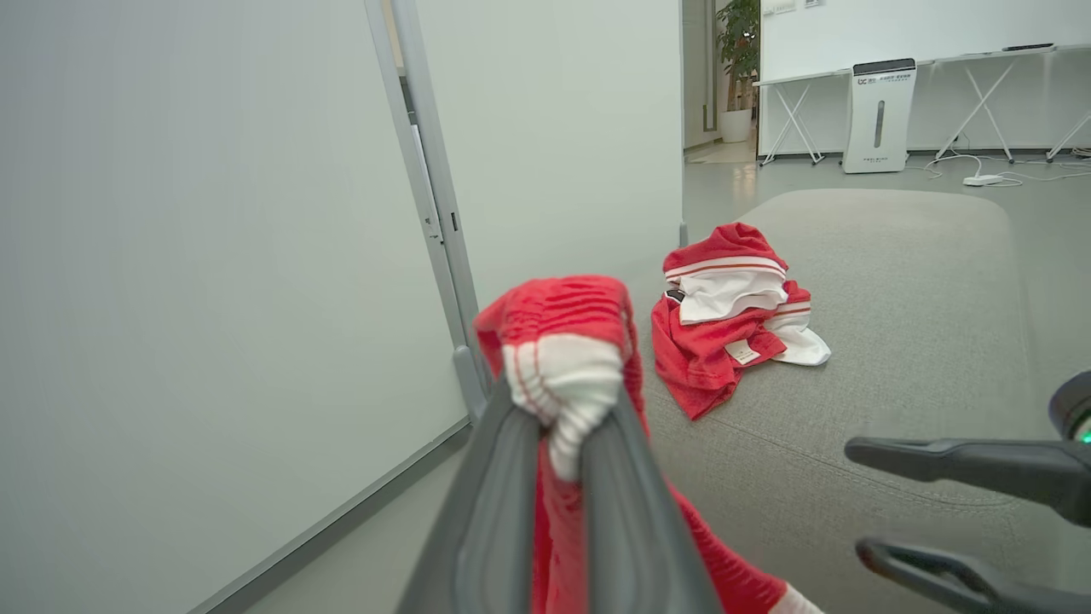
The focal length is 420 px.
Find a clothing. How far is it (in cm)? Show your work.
Location: (733, 312)
Opposite edges: (653, 346), (796, 283)
Apparent size = √((796 − 653)² + (346 − 283)²) = 156 px
Actual size ≈ 18.1 cm
Distance from the camera = focal length × actual size / apparent size = 420 × 18.1 / 156 = 48.7 cm
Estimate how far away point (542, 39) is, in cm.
87.5
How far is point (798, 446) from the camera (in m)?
0.377
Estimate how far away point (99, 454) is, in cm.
46.4
